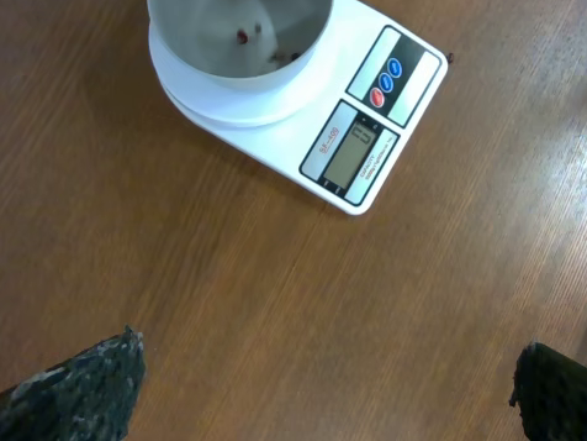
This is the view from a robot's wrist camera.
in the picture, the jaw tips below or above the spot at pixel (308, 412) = Above.
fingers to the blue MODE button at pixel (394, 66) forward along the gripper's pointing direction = 11 inches.
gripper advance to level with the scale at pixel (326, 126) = 9 inches.
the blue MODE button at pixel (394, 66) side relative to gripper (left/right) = Right.
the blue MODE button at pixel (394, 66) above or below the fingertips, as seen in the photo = Above.
